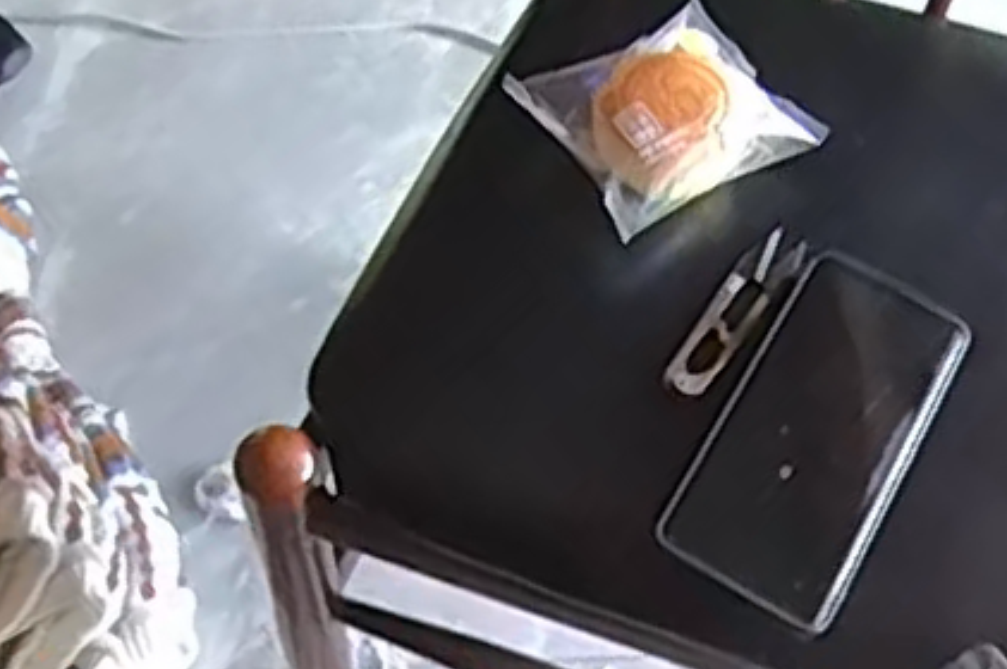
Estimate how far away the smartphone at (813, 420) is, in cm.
57.0
